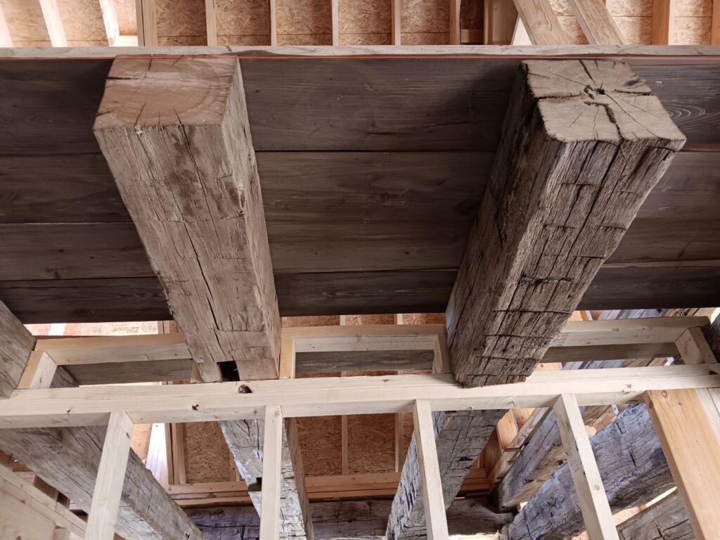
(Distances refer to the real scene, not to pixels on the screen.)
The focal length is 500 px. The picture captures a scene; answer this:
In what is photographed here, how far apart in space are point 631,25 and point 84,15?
381 centimetres

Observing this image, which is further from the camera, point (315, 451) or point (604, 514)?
point (315, 451)

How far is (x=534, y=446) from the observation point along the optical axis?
9.89 ft

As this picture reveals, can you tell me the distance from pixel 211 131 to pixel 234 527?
12.2ft

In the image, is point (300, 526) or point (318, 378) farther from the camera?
point (300, 526)

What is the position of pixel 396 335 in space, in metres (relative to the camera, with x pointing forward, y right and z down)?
(1.78, 0.13, 0.23)

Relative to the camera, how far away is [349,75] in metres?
0.98

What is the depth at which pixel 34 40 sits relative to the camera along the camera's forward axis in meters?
3.53

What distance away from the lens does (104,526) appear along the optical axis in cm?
129

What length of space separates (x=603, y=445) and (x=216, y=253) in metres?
2.27

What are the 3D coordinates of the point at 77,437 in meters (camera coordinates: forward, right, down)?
(1.81, -1.02, 0.61)

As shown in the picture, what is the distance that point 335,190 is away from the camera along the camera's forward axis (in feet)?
3.97

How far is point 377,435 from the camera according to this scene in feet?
14.6

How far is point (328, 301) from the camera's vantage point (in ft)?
5.28

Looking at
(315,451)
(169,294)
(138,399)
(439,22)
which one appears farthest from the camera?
(315,451)

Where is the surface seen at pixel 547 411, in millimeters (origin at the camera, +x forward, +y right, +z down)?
(2844, 1070, 809)

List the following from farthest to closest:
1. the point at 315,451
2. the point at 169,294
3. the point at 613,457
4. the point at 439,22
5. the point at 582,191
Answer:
the point at 315,451, the point at 439,22, the point at 613,457, the point at 169,294, the point at 582,191

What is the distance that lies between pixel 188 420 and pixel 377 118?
1116 millimetres

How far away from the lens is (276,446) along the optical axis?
1.41 m

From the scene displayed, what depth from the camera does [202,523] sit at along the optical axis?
3820 mm

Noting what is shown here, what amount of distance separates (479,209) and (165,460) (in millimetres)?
4079

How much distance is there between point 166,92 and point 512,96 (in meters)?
0.66

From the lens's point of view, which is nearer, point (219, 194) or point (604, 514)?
point (219, 194)
